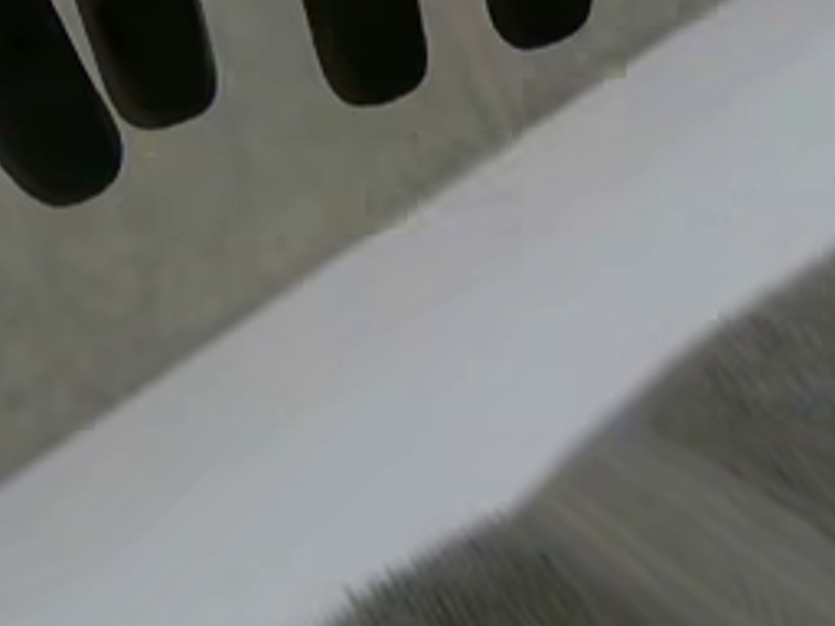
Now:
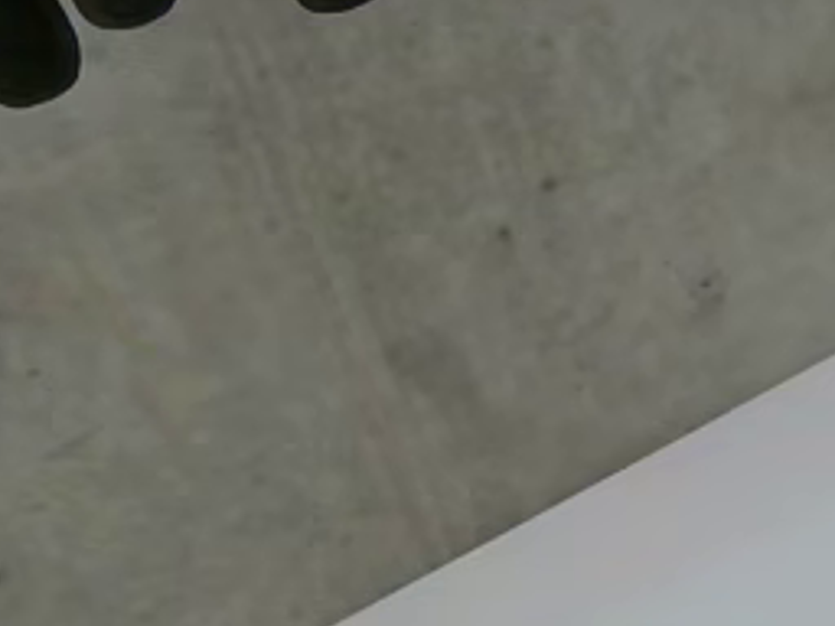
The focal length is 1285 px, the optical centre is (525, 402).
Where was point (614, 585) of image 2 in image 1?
[702, 114]
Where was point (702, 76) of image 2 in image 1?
out of view
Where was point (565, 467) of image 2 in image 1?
[624, 31]
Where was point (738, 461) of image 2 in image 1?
out of view
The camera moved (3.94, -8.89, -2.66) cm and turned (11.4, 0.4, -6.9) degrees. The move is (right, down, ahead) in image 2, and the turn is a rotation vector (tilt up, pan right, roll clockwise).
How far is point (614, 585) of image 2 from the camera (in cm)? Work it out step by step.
In image 1: (702, 114)
Lens distortion: small
Without the rotation = (702, 114) rotated by (-11.4, -0.4, 6.9) degrees = (706, 396)
Shift in y = 396 - 585 = -189 px
Pixels from centre = 396 - 402 = -6 px
Depth = (focal length * move down - pixels from centre * move ahead) / shift = (1285 * (-8.89) - (-6) * (-2.66)) / (-189) = (-11423.65 - 15.96) / (-189) = -11439.61 / (-189) = 60.5 cm
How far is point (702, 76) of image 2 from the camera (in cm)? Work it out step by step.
In image 1: out of view, so can't triangulate
Depth by eye ~ 76.0 cm
